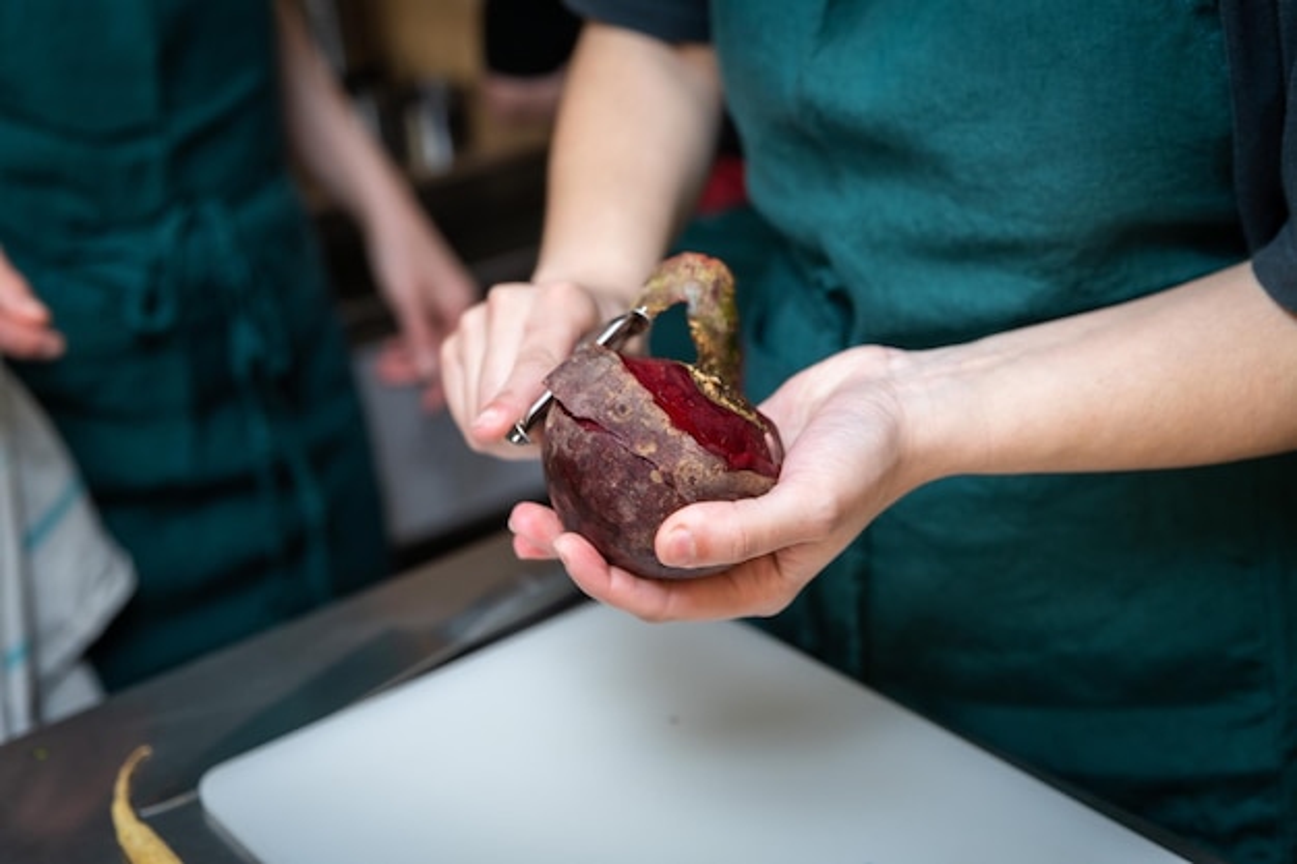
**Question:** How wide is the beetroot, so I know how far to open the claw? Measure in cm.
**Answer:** My estimate is 9.4 centimeters.

